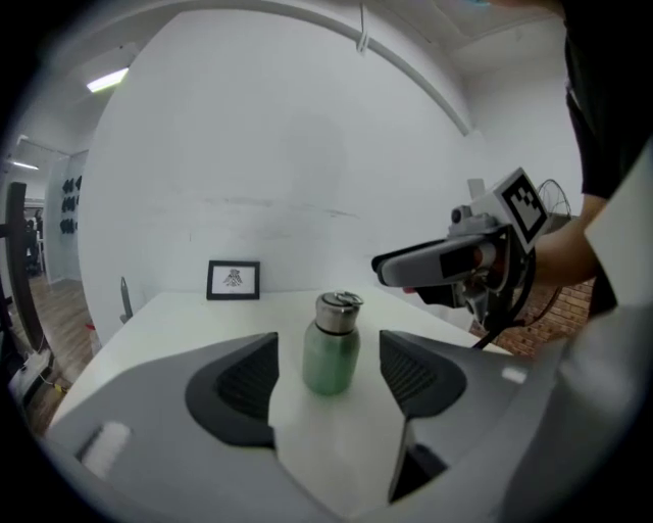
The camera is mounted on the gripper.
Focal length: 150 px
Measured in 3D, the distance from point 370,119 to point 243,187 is 59.9 centimetres.
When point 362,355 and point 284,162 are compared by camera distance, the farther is point 284,162.
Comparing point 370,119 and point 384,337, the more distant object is point 370,119.
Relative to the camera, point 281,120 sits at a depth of 38.4 centimetres.
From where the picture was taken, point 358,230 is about 57.8 centimetres away.
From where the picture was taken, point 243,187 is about 39.0 centimetres away.
